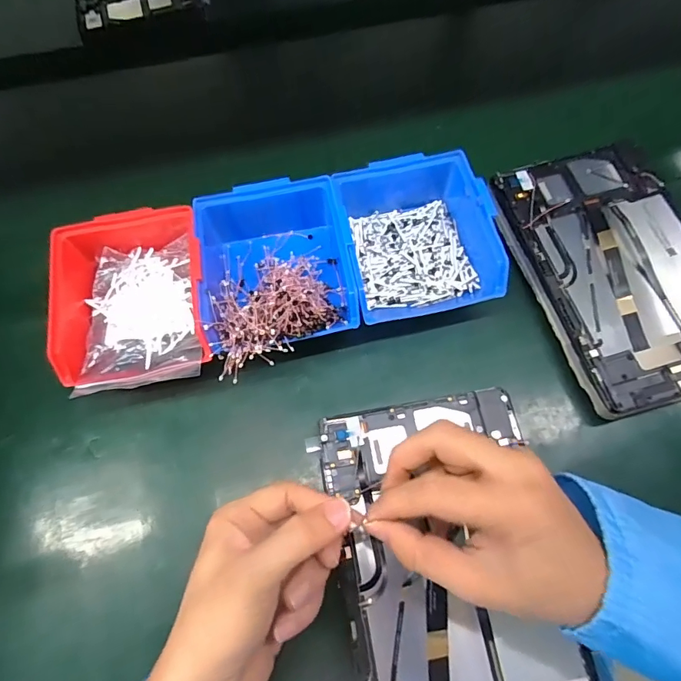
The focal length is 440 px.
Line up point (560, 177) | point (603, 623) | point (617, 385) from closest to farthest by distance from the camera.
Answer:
point (603, 623), point (617, 385), point (560, 177)

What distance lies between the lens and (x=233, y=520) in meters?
0.262

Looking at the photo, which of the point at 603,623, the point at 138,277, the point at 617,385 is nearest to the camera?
the point at 603,623

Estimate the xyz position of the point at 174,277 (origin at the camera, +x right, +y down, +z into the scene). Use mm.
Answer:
(-145, -55, 390)

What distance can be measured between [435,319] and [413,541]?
0.207 meters

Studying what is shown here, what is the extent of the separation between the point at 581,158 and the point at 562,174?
27 millimetres

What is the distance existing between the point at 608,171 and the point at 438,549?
39.3cm

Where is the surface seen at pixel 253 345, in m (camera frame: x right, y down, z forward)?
(-0.069, 0.004, 0.350)

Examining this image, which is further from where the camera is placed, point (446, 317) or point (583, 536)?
point (446, 317)

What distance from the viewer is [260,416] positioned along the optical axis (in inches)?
15.02

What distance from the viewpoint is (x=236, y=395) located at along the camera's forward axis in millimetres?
382

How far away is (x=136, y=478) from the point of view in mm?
363

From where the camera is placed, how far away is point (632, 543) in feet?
0.792

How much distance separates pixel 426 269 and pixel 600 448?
21.1cm

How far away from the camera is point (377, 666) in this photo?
290 millimetres

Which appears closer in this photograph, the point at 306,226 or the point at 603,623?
the point at 603,623

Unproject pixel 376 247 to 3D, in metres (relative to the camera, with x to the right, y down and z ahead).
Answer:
(0.034, -0.088, 0.422)

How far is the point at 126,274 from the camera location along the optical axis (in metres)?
0.395

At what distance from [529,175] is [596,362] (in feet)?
0.621

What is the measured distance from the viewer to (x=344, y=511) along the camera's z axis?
0.249 m

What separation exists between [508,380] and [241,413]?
0.756ft

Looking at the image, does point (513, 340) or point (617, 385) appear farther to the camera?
point (513, 340)

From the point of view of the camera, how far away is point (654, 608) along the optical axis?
0.226 metres
